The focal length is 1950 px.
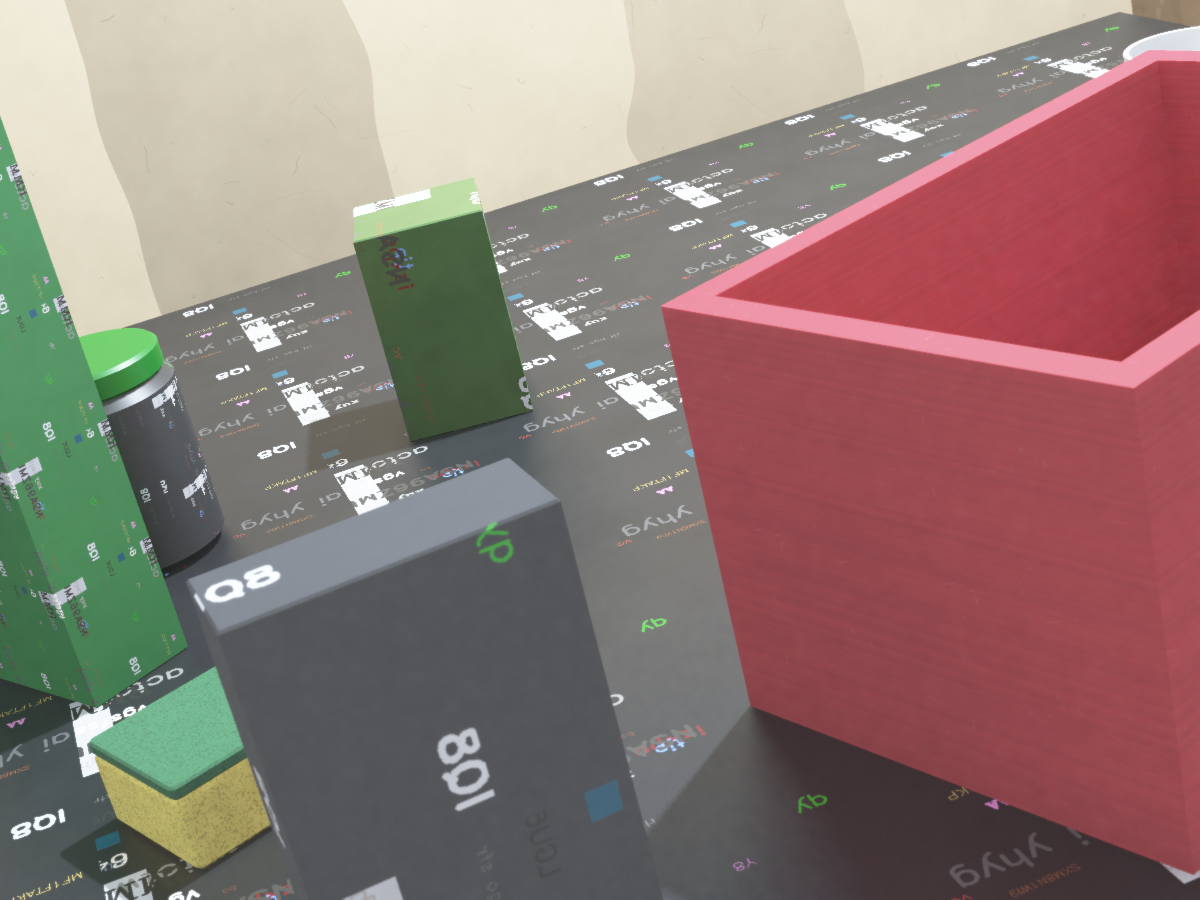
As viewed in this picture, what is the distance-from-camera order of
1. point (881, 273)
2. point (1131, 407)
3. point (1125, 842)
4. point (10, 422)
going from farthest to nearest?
point (10, 422), point (881, 273), point (1125, 842), point (1131, 407)

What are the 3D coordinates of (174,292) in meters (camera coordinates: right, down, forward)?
(-0.311, -0.115, 1.429)

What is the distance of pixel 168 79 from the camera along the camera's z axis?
1.38m

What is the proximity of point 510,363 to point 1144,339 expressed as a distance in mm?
362

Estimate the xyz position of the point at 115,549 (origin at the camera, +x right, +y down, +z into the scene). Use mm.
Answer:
(-220, 45, 886)

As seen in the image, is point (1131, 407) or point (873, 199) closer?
point (1131, 407)

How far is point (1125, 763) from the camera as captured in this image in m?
0.62

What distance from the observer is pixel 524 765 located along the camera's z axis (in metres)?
0.53

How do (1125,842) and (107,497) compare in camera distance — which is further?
(107,497)

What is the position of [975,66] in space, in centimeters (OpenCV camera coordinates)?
(29.9, -30.6, 155.5)

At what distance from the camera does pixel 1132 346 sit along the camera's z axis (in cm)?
86.7

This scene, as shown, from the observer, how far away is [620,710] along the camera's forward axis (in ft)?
2.57

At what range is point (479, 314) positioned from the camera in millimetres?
1072

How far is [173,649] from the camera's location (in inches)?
36.07

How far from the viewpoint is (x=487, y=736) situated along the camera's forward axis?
0.52 meters

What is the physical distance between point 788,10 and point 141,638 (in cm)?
83.0

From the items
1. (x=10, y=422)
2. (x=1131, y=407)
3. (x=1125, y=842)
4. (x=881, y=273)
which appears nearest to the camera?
(x=1131, y=407)

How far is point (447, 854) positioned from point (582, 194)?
99.6 cm

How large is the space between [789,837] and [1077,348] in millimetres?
277

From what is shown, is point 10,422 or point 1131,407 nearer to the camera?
point 1131,407

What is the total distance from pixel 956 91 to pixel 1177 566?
97.7cm

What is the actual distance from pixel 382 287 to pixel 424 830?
0.58 m

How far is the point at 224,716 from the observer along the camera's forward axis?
30.39 inches
